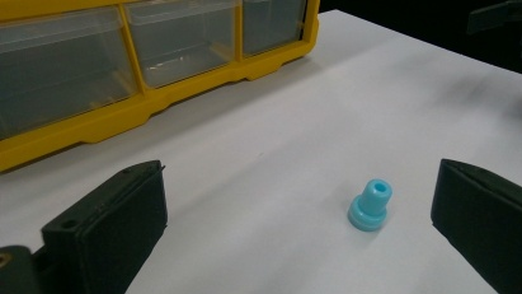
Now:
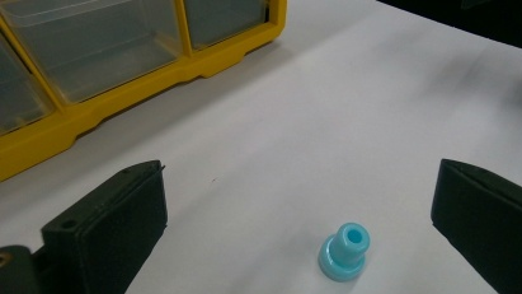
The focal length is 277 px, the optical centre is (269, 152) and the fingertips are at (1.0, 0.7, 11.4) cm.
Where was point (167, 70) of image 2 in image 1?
[222, 70]
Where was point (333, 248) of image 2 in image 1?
[362, 199]
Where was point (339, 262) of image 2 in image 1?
[366, 212]
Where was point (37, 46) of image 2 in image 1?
[139, 41]
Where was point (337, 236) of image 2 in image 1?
[366, 188]
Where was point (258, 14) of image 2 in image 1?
[293, 34]
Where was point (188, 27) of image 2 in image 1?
[242, 37]
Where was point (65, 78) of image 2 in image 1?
[150, 68]
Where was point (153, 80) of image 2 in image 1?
[210, 77]
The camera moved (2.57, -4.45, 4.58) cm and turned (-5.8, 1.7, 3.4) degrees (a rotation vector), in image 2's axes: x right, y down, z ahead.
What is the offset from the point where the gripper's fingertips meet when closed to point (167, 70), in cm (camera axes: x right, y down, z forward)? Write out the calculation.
Same point in image 1: (222, 70)
Lens distortion: small
Corrected for the turn = (222, 70) rotated by (5.8, -1.7, -3.4) degrees = (206, 41)
Disparity in x = 206 − 167 = 39 px
Pixels from centre = 206 − 269 = -63 px
Depth = (focal length × move right − pixels from centre × move ahead) / disparity = (277 × 2.57 − (-63) × 4.58) / 39 = (711.89 − (-288.54)) / 39 = 1000.43 / 39 = 25.7 cm
Right of the camera = (x − centre x) × depth / focal length = (167 − 269) × 25.7 / 277 = -9.5 cm
Down from the camera = (y − centre y) × depth / focal length = (70 − 152) × 25.7 / 277 = -7.6 cm
Offset = (right, down, depth) − fingertips = (-9.5, -7.6, 25.7) − (1.0, 0.7, 11.4) = (-10.5, -8.3, 14.3) cm
Between the fingers? no
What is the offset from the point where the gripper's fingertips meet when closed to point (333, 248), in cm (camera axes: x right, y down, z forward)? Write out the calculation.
Same point in image 1: (362, 199)
Lens distortion: small
Corrected for the turn = (362, 199) rotated by (5.8, -1.7, -3.4) degrees = (354, 165)
Disparity in y = 165 − 248 = -83 px
Pixels from centre = 165 − 152 = 13 px
Depth = (focal length × move down − pixels from centre × move ahead) / disparity = (277 × (-4.45) − 13 × 4.58) / (-83) = (-1232.65 − 59.54) / (-83) = -1292.19 / (-83) = 15.6 cm
Right of the camera = (x − centre x) × depth / focal length = (333 − 269) × 15.6 / 277 = 3.6 cm
Down from the camera = (y − centre y) × depth / focal length = (248 − 152) × 15.6 / 277 = 5.4 cm
Offset = (right, down, depth) − fingertips = (3.6, 5.4, 15.6) − (1.0, 0.7, 11.4) = (2.6, 4.7, 4.2) cm
Between the fingers? no
